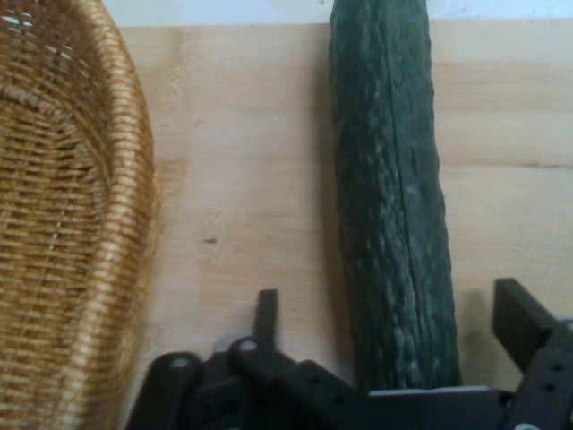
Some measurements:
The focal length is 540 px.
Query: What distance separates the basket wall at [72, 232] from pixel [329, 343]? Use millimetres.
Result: about 115 mm
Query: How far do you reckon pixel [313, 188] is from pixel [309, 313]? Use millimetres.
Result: about 51 mm
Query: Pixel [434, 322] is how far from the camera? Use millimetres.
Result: about 167 mm
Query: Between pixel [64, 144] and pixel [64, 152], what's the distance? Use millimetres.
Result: about 4 mm
